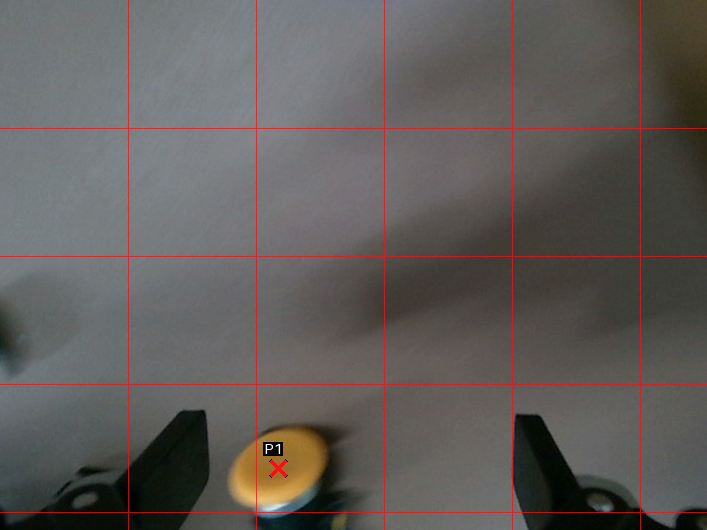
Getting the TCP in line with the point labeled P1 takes 4 cm to the left and 5 cm down.
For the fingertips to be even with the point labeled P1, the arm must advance 6 cm.
